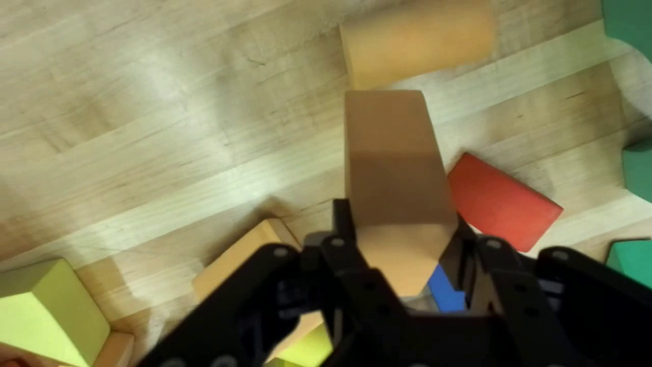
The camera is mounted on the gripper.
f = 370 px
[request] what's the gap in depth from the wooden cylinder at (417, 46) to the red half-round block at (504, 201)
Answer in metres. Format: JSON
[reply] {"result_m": 0.040}
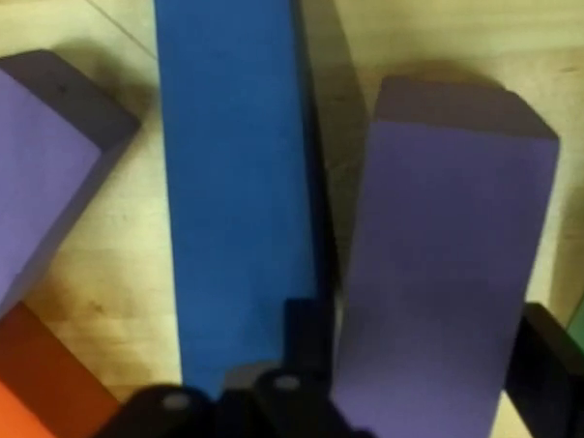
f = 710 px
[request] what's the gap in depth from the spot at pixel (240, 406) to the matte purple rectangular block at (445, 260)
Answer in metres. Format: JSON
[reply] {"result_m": 0.023}
